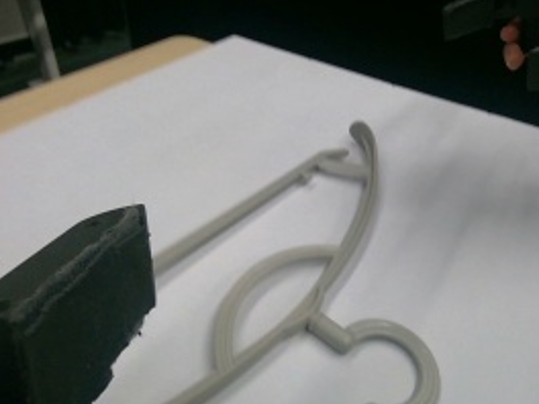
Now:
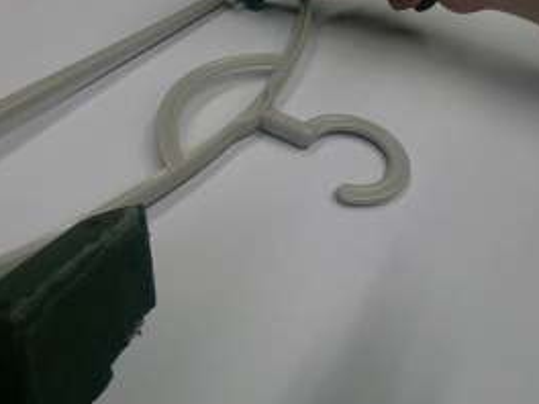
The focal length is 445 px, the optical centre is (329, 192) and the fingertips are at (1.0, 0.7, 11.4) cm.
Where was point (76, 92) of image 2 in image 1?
[162, 273]
